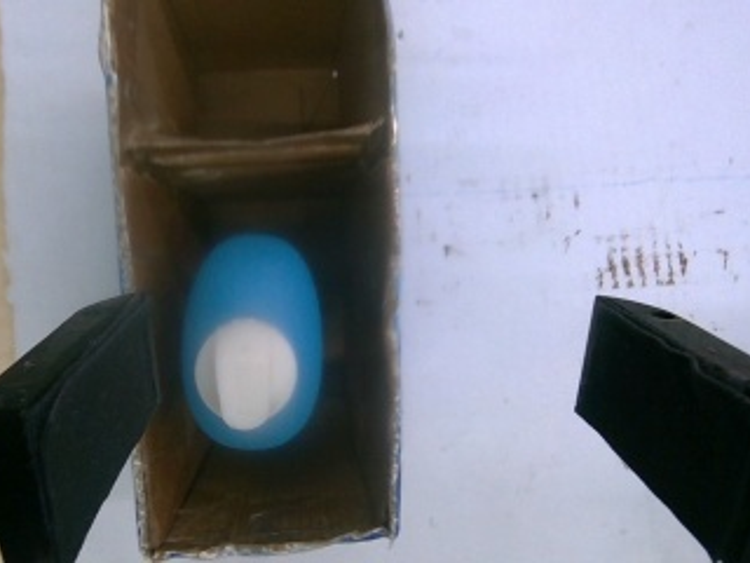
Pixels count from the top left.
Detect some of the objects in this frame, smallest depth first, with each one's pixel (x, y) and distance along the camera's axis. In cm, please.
- blue and white bottle: [251, 327], 16.7 cm
- cardboard box: [228, 116], 34.7 cm

